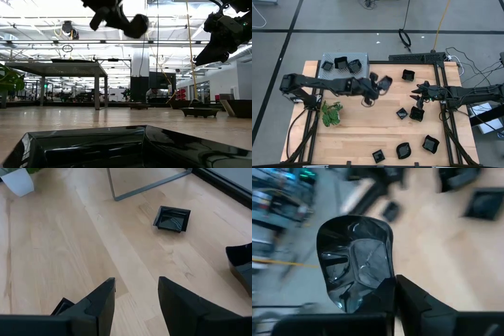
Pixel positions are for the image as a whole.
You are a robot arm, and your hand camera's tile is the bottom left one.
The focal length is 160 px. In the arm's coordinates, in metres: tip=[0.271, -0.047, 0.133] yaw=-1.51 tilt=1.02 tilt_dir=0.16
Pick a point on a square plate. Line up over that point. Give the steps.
Square plate: at (173, 219)
Where the gripper would land: (144, 329)
Error right in the image ≈ 0.077 m
Error up in the image ≈ 0.202 m
Image right, in the arm's axes = (cos(yaw), sin(yaw)) = (cos(-1.51), sin(-1.51)) = (0.061, -0.998)
Image up, in the arm's axes = (-sin(yaw), cos(yaw)) = (0.998, 0.061)
Move = error right * image right + error up * image up = 0.077 * (0.061, -0.998) + 0.202 * (0.998, 0.061) = (0.206, -0.065) m
Target = tip + move = (0.271, -0.047) + (0.206, -0.065) = (0.477, -0.112) m
Length of the move = sqrt(0.206^2 + (-0.065)^2) = 0.216 m
Lined up before the move (within 0.02 m)? 0.216 >= 0.02, so no
